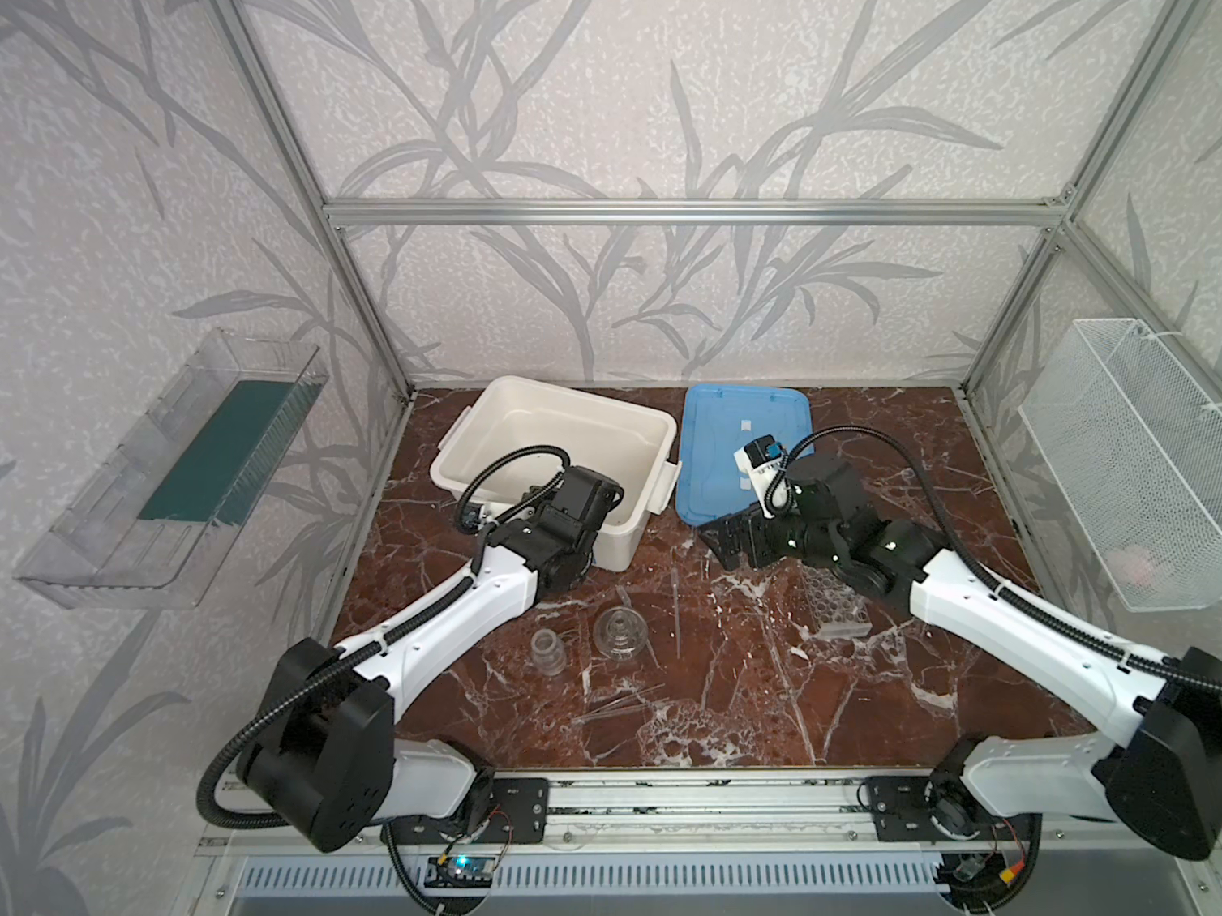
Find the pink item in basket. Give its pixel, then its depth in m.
(1135, 564), 0.739 m
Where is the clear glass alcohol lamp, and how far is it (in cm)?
(620, 632), 84.7 cm
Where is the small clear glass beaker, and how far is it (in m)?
(547, 651), 0.812 m
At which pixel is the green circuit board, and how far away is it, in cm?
(437, 868), 71.1 cm
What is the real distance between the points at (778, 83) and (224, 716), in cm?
113.4
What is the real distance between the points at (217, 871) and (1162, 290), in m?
1.421
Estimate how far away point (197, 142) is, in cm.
73.3
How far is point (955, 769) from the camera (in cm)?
65.3
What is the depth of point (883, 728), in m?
0.821
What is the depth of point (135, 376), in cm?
64.7
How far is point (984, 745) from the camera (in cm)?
65.6
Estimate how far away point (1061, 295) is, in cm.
101.9
